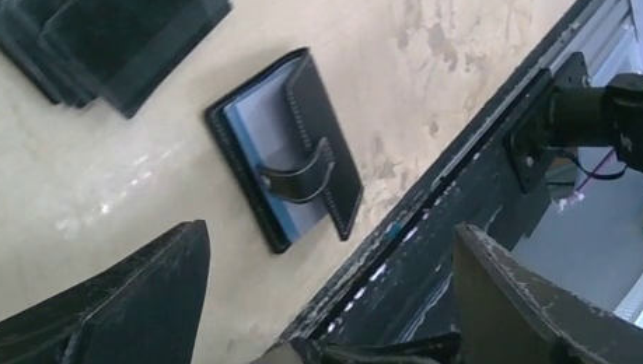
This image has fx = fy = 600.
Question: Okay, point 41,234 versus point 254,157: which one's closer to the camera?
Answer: Point 41,234 is nearer the lens.

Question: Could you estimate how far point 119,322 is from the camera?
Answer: 9.4 cm from the camera.

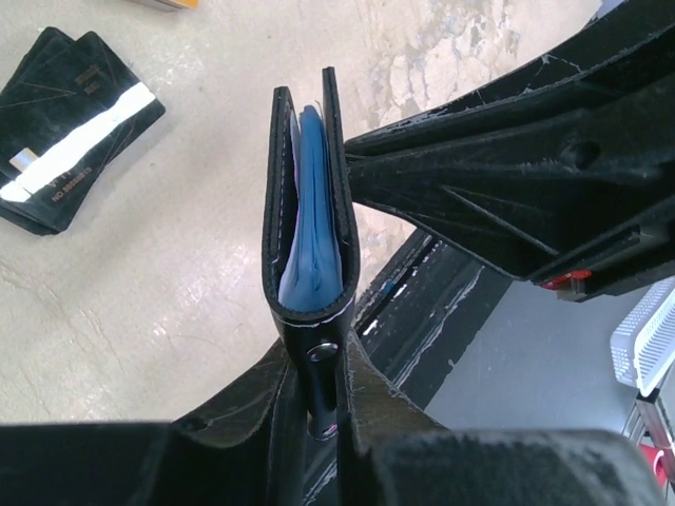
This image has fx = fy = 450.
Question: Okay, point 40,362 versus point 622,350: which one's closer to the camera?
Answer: Point 40,362 is nearer the lens.

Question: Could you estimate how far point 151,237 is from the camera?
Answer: 29.2 cm from the camera.

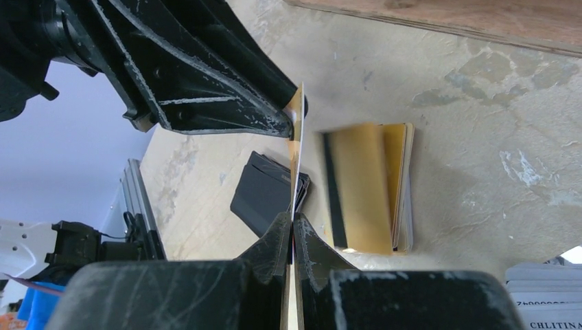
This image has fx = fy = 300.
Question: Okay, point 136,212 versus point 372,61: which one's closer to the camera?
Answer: Point 372,61 is nearer the lens.

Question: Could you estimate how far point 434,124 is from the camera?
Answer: 21.1 cm from the camera.

